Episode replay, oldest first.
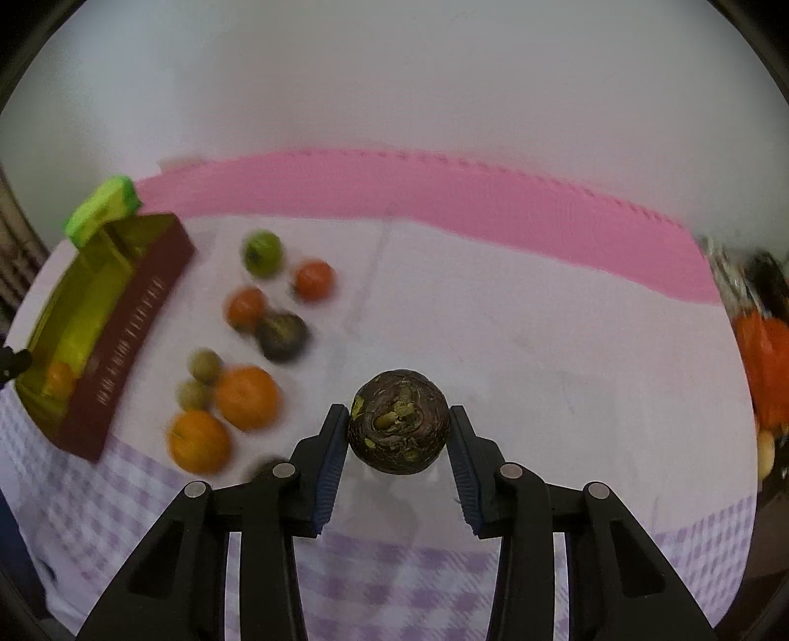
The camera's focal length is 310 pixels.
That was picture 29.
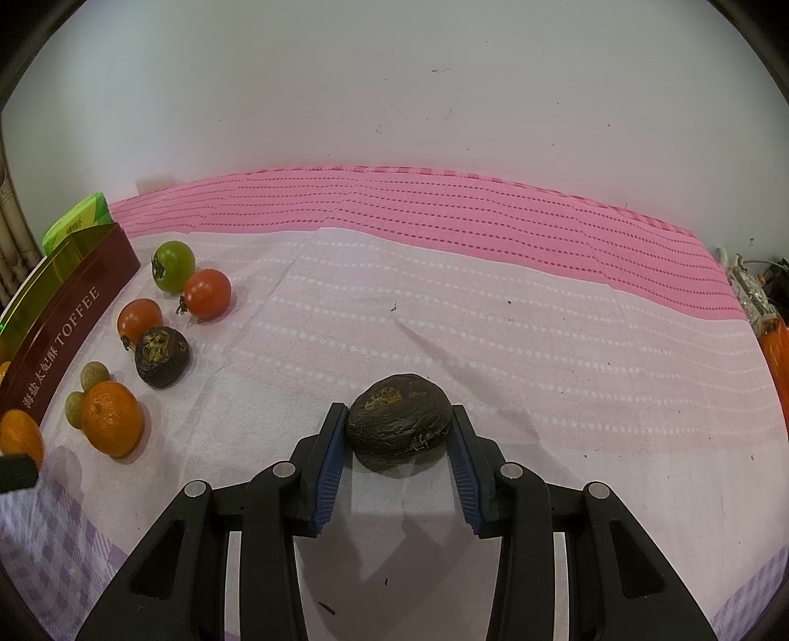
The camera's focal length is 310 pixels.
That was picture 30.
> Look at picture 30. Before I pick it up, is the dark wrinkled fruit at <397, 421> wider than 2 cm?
yes
